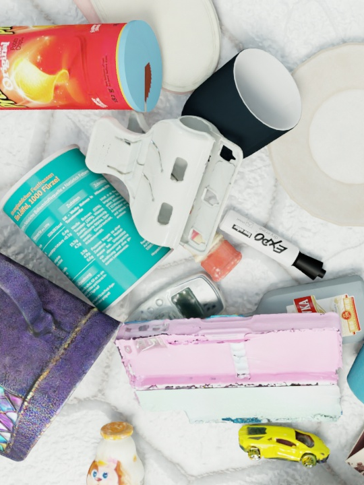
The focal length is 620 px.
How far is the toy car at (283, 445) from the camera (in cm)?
69.7
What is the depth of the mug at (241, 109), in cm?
61.3
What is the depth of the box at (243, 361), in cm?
66.3
